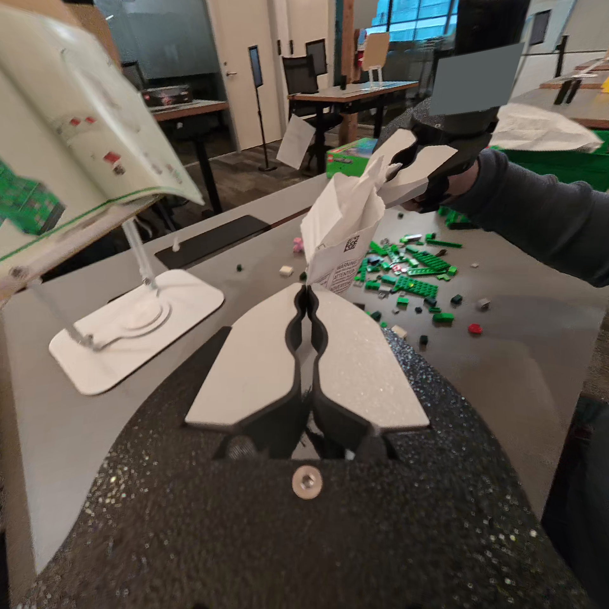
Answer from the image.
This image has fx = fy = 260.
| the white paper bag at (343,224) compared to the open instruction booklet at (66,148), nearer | The white paper bag. |
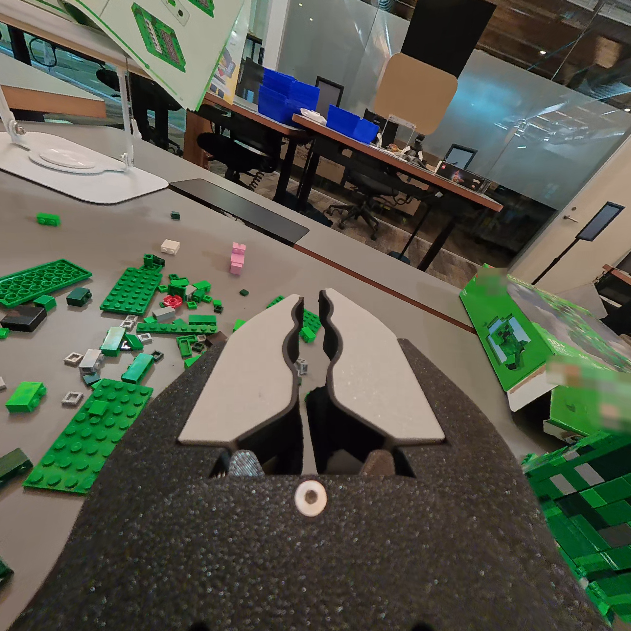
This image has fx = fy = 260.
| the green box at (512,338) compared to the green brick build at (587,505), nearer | The green brick build. |
